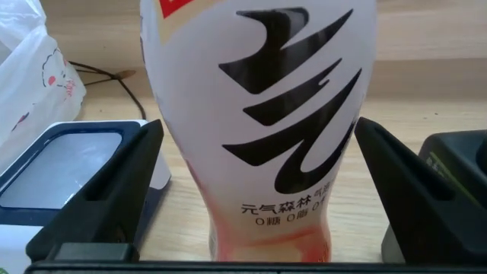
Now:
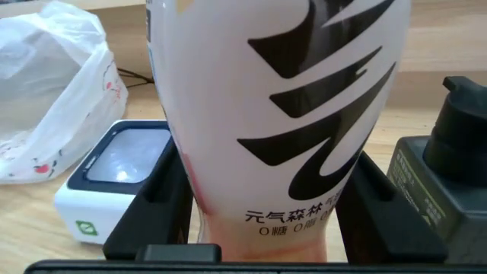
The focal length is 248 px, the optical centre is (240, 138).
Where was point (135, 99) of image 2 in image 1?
[94, 97]
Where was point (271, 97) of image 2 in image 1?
moved
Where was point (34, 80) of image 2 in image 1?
out of view
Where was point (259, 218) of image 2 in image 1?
moved
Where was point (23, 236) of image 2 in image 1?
out of view
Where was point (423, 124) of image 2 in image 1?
[423, 116]
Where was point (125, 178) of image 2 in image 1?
[53, 202]
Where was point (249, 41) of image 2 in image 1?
moved
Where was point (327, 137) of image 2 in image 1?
on the gripper
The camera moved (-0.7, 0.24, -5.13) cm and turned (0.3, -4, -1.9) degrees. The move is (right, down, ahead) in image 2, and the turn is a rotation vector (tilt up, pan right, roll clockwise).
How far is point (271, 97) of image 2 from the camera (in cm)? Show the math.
In image 1: it moved, so can't triangulate
Depth by eye ≈ 5.4 cm
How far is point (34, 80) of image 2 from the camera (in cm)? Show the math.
In image 1: out of view, so can't triangulate
Depth by eye ≈ 48.4 cm
